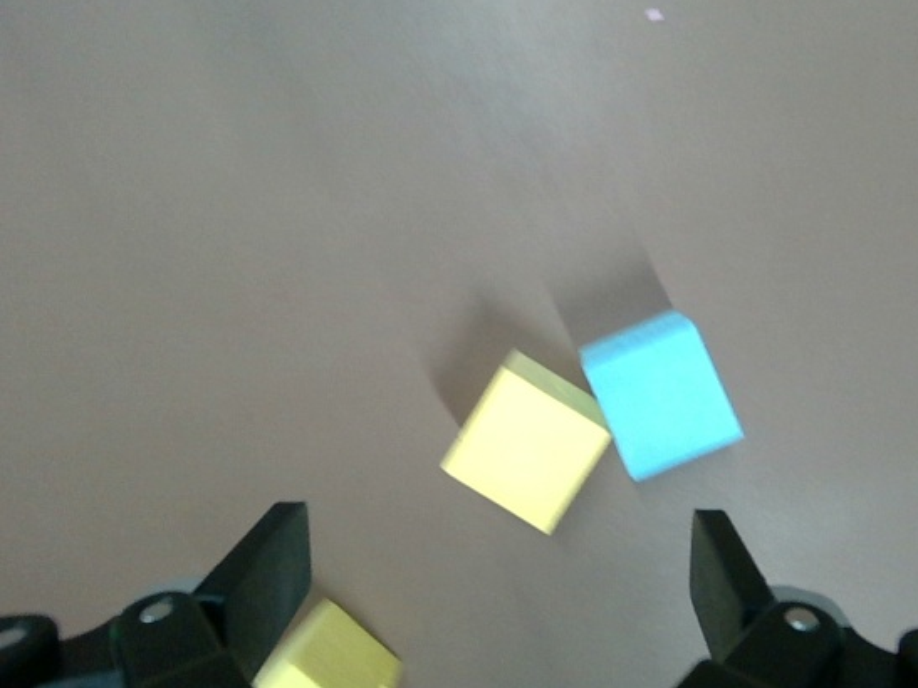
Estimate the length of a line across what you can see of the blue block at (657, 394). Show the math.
Real size ≈ 5.7 cm
Edge pixels: (606, 417), (715, 370)
Size in the image = √((715 − 606)² + (417 − 370)²) = 119 px
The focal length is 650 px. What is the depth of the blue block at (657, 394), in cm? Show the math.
Distance from the camera = focal length × real size ÷ size in the image = 650 × 5.7 ÷ 119 = 31.1 cm
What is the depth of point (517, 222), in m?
0.374
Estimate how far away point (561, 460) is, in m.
0.316
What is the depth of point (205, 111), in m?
0.375
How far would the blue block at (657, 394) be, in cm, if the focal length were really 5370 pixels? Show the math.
Distance from the camera = focal length × real size ÷ size in the image = 5370 × 5.7 ÷ 119 = 257.2 cm
